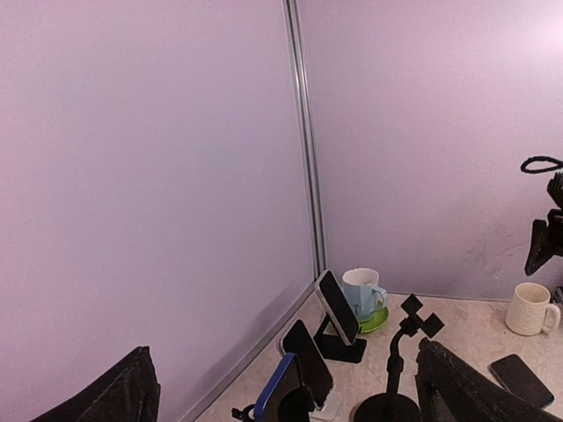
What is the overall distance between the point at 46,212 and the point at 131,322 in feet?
0.662

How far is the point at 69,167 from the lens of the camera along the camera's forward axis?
1.058 ft

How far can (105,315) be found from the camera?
1.195ft

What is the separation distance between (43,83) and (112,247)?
237 millimetres

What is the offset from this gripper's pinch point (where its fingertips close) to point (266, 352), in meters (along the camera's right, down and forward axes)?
(-0.035, 0.255, 0.535)

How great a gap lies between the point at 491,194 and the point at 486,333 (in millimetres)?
343

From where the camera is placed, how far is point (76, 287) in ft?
1.079

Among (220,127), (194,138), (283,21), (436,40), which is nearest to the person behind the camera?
(194,138)

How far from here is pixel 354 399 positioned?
0.470 m

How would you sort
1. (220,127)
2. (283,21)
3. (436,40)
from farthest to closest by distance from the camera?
(283,21)
(436,40)
(220,127)

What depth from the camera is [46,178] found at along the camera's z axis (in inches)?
11.59

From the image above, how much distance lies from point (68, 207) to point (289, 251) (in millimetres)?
572

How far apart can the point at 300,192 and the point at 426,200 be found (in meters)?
0.342

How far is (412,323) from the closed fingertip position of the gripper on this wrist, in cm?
31.2

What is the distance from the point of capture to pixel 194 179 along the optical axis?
20.27 inches

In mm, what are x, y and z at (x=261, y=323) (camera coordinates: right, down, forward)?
(-49, 261, 696)

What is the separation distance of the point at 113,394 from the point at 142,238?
39.2cm

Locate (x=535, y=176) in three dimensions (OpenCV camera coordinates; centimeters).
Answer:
(62.9, -8.8, 59.1)

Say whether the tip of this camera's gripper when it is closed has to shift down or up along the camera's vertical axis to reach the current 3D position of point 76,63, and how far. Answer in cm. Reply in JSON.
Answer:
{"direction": "up", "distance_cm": 24.3}

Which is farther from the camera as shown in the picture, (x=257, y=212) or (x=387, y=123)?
(x=387, y=123)

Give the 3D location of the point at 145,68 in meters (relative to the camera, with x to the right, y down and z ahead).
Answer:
(-0.208, -0.219, 0.408)

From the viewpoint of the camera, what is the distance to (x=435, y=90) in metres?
0.666

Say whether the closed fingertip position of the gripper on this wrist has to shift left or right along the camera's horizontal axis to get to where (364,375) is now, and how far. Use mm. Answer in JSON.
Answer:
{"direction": "right", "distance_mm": 156}

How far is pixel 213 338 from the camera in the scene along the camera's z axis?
553 millimetres

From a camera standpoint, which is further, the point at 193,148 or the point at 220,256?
the point at 220,256

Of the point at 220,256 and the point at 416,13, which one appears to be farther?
the point at 416,13

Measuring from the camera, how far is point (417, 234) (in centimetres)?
79.2
